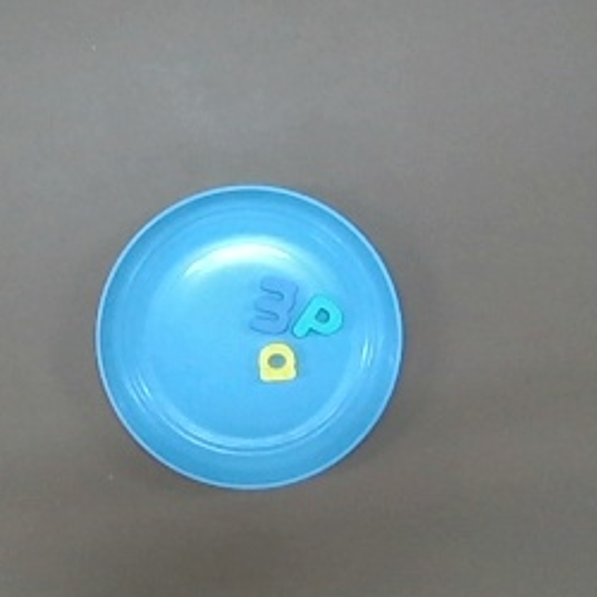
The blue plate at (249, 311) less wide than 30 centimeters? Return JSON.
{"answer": true}

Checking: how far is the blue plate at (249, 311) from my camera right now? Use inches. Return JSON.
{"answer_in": 24.2}

